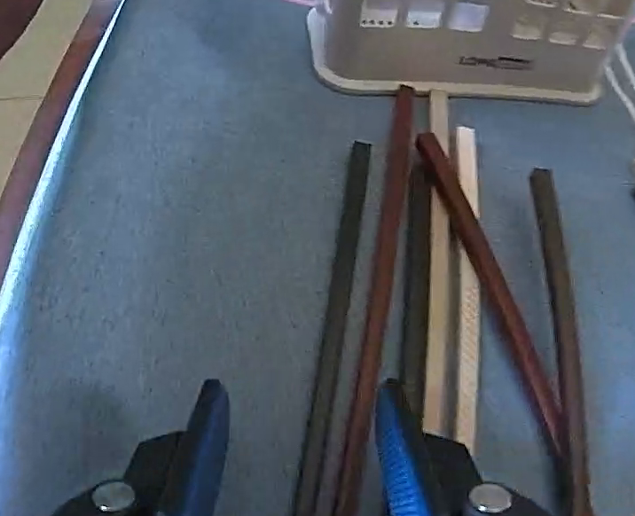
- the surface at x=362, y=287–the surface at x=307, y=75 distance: 88 mm
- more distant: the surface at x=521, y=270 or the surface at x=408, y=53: the surface at x=408, y=53
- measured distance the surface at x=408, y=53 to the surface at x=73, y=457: 182 mm
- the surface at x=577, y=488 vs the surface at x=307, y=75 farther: the surface at x=307, y=75
